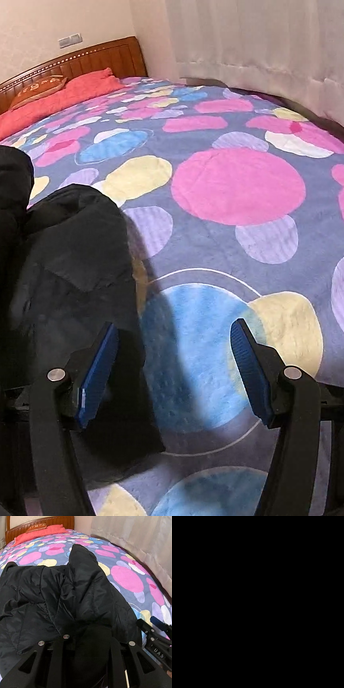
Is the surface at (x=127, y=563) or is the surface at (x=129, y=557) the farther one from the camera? The surface at (x=129, y=557) is the more distant one.
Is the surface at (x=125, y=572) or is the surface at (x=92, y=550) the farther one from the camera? The surface at (x=92, y=550) is the more distant one.
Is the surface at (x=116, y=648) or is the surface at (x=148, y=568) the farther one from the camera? The surface at (x=148, y=568) is the more distant one.
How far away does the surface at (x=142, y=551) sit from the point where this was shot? I'd say 0.367 m.
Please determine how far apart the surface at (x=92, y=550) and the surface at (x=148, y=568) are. The distance is about 0.387 m.
